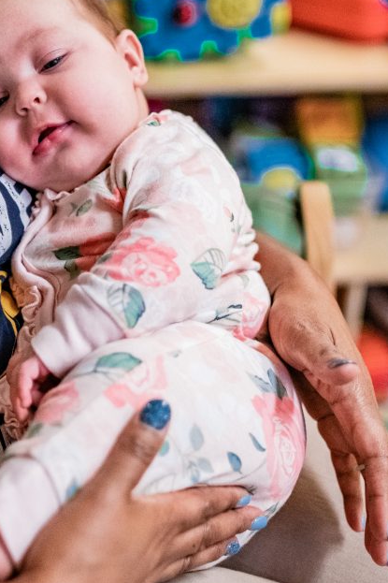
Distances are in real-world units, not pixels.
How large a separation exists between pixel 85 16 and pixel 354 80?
0.81 metres

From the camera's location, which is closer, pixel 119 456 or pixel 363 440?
pixel 119 456

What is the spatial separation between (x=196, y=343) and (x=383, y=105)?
140cm

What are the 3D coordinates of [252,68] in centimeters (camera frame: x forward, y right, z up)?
(178, 9, 35)

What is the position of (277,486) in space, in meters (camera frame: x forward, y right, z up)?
(0.91, 0.06, -0.15)

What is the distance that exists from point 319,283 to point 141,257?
0.95 feet

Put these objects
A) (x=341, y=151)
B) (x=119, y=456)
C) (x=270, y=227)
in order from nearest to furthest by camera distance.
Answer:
(x=119, y=456) → (x=270, y=227) → (x=341, y=151)

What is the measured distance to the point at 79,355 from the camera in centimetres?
85

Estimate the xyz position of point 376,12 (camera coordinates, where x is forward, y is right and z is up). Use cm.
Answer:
(189, 30, 46)

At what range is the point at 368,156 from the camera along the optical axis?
2.07 metres

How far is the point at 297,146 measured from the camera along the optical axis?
1969mm

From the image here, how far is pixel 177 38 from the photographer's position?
5.70 ft

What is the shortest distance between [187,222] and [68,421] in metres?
0.21

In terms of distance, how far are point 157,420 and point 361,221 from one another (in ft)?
4.51

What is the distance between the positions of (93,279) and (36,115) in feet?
0.64

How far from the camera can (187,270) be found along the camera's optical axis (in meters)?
0.89

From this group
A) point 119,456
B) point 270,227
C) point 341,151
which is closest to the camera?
point 119,456

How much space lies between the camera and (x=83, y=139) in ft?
3.31

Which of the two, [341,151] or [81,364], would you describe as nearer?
[81,364]

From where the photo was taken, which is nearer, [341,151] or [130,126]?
[130,126]

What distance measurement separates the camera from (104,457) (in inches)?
30.6

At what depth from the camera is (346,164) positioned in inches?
76.0

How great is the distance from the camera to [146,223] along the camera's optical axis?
35.5 inches
